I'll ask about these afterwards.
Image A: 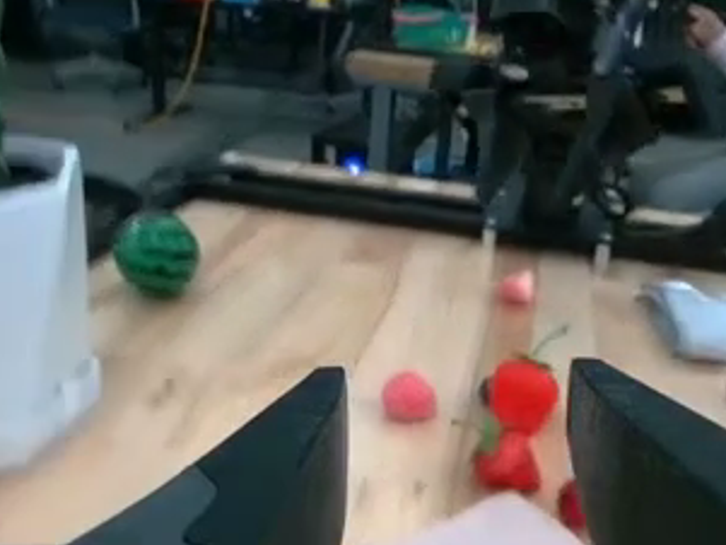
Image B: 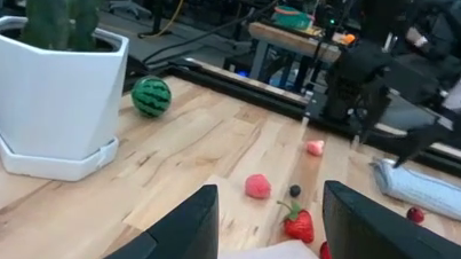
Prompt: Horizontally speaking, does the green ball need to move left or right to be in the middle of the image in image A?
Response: right

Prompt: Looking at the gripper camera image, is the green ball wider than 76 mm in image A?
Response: no

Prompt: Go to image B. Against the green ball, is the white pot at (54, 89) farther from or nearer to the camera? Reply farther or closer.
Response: closer

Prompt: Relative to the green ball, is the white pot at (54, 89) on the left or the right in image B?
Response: left

